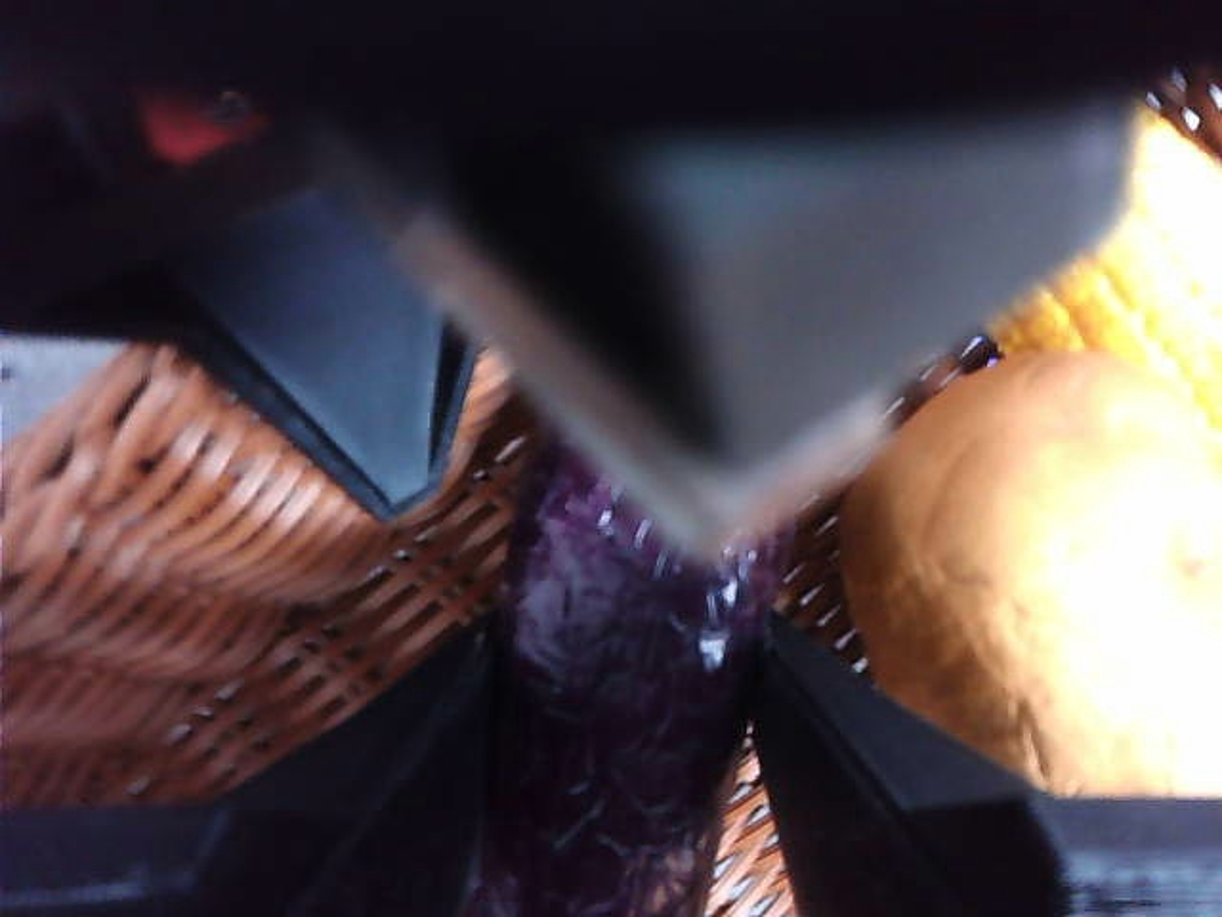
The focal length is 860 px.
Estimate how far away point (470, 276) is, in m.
0.062
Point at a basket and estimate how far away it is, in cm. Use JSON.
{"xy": [205, 602], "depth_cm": 16.4}
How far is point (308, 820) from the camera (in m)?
0.056
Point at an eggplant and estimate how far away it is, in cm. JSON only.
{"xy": [631, 639], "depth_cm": 9.7}
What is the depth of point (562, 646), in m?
0.099
